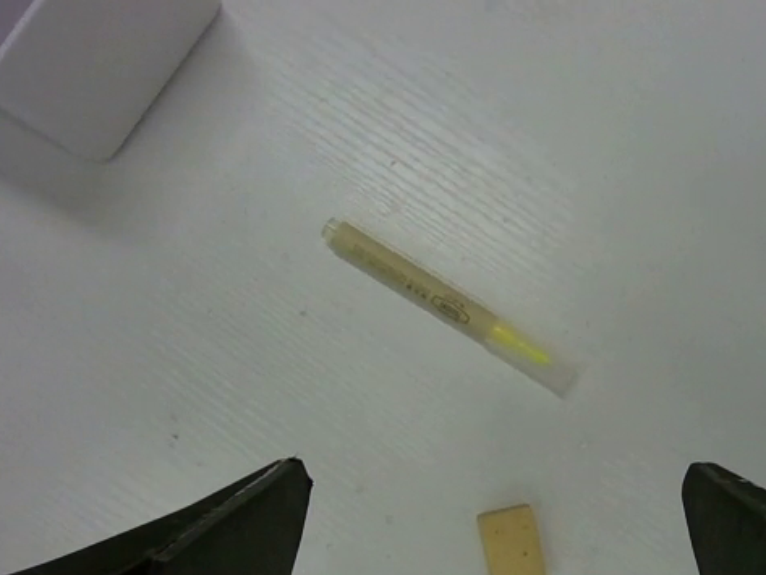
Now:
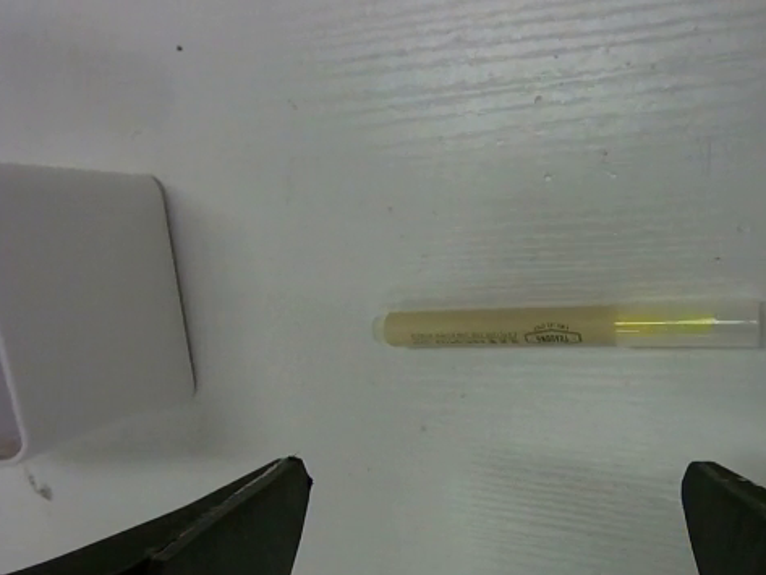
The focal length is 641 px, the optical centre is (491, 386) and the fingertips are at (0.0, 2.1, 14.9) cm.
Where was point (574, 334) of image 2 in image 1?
[465, 315]
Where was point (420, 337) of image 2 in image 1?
[359, 251]
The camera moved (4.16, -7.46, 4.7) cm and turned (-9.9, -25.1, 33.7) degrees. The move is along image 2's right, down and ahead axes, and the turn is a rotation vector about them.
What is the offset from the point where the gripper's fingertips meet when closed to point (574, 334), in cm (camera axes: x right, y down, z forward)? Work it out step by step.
Match in image 1: (465, 315)
Lens distortion: small
Corrected for the turn = (465, 315) rotated by (9.9, 25.1, -33.7) degrees = (672, 139)
Disparity in y = 139 − 334 = -195 px
Pixels from centre = 139 − 386 = -247 px
Depth = (focal length × move down − pixels from centre × move ahead) / disparity = (641 × (-7.46) − (-247) × 4.7) / (-195) = (-4781.86 − (-1160.9)) / (-195) = -3620.96 / (-195) = 18.6 cm
Right of the camera = (x − centre x) × depth / focal length = (574 − 491) × 18.6 / 641 = 2.4 cm
Down from the camera = (y − centre y) × depth / focal length = (334 − 386) × 18.6 / 641 = -1.5 cm
Offset = (right, down, depth) − fingertips = (2.4, -1.5, 18.6) − (0.0, 2.1, 14.9) = (2.4, -3.6, 3.7) cm
Between the fingers? no
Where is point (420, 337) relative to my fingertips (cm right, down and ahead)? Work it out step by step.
Match in image 1: (359, 251)
Lens distortion: small
Corrected for the turn = (359, 251) rotated by (9.9, 25.1, -33.7) degrees = (541, 157)
Disparity in y = 157 − 337 = -180 px
Pixels from centre = 157 − 386 = -229 px
Depth = (focal length × move down − pixels from centre × move ahead) / disparity = (641 × (-7.46) − (-229) × 4.7) / (-180) = (-4781.86 − (-1076.3)) / (-180) = -3705.56 / (-180) = 20.6 cm
Right of the camera = (x − centre x) × depth / focal length = (420 − 491) × 20.6 / 641 = -2.3 cm
Down from the camera = (y − centre y) × depth / focal length = (337 − 386) × 20.6 / 641 = -1.6 cm
Offset = (right, down, depth) − fingertips = (-2.3, -1.6, 20.6) − (0.0, 2.1, 14.9) = (-2.3, -3.7, 5.7) cm
Between the fingers? no
